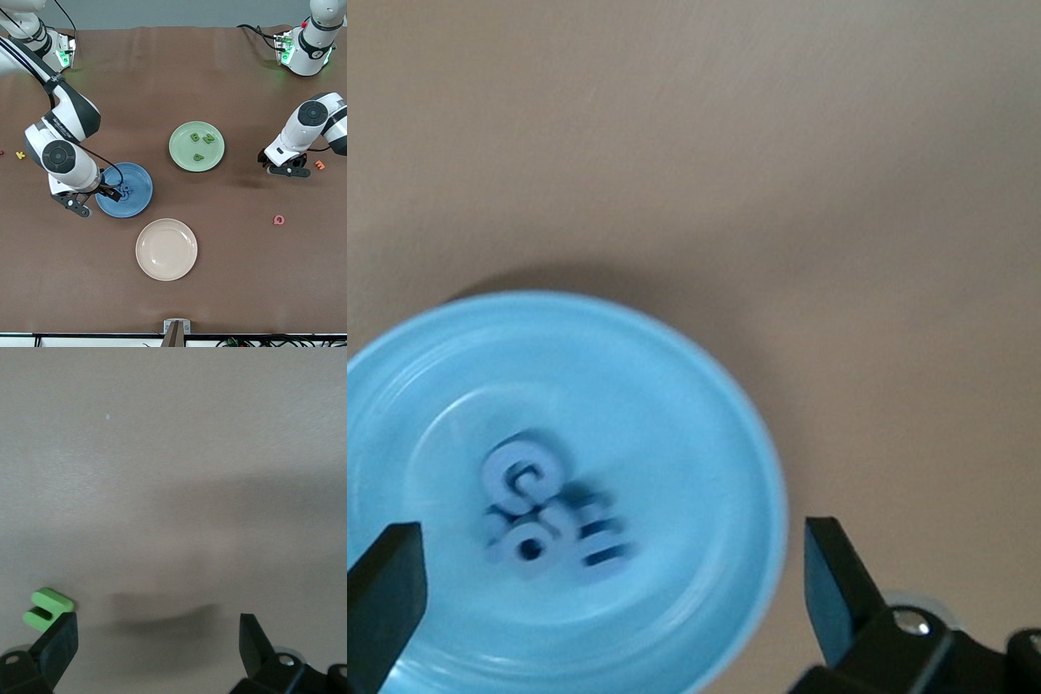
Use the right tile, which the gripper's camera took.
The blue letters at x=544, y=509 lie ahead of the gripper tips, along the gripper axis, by 9.3 centimeters.
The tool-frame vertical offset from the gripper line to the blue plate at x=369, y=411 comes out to 0.5 centimeters up.
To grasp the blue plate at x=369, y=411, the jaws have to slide left.
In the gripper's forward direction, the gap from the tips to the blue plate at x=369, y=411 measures 8.7 centimeters.
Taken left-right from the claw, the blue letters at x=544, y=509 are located 3.4 centimeters left.
